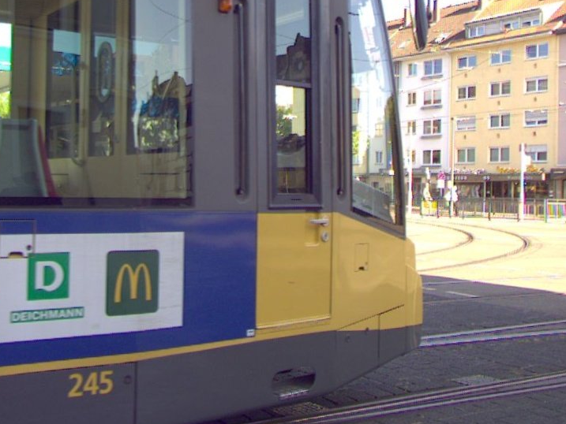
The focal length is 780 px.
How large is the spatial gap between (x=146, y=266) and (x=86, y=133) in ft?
2.10

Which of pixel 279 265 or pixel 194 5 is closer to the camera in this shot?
pixel 194 5

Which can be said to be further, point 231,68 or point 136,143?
point 231,68

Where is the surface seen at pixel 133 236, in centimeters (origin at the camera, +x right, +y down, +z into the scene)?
(-67, 11, 341)

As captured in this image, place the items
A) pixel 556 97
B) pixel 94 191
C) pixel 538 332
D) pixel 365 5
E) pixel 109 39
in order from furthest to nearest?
pixel 556 97 → pixel 538 332 → pixel 365 5 → pixel 94 191 → pixel 109 39

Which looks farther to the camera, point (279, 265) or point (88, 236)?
point (279, 265)

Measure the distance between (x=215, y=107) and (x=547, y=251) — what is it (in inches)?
571

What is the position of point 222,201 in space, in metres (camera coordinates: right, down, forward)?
(-0.31, -0.05, 3.84)

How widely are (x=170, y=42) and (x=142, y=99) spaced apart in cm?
34

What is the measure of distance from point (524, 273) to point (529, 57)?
6001cm

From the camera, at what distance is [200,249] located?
3683 mm

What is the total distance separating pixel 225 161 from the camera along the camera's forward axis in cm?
431

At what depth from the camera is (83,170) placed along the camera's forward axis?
377 cm

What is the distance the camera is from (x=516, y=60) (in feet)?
228

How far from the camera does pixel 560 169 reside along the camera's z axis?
66.8m

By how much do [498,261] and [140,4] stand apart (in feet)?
39.7

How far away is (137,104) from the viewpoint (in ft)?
11.2

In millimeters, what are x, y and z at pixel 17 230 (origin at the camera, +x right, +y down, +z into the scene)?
(-1066, 74, 3005)

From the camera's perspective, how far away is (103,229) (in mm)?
3276

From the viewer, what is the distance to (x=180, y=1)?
3.59 metres

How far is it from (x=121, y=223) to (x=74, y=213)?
0.23m

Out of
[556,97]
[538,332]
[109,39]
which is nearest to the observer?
[109,39]

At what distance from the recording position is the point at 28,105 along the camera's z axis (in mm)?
4694
